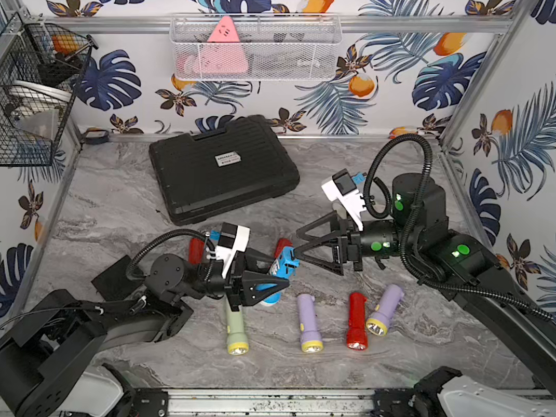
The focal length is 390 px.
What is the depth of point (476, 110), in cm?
114.1
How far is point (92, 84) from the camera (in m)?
1.129
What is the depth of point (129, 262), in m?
0.913
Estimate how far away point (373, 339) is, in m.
0.848
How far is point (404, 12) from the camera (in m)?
0.952
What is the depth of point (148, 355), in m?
0.834
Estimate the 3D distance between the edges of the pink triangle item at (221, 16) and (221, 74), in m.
0.131
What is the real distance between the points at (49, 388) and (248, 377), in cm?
47.8
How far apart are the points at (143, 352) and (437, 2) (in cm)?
105.8
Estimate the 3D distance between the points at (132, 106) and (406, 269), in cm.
93.4
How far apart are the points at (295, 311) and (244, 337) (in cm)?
13.3
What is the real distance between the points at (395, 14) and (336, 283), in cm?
67.4
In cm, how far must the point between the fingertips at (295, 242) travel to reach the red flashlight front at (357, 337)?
33.0
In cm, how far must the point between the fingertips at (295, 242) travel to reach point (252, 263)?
9.2
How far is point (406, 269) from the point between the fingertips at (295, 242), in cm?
17.4
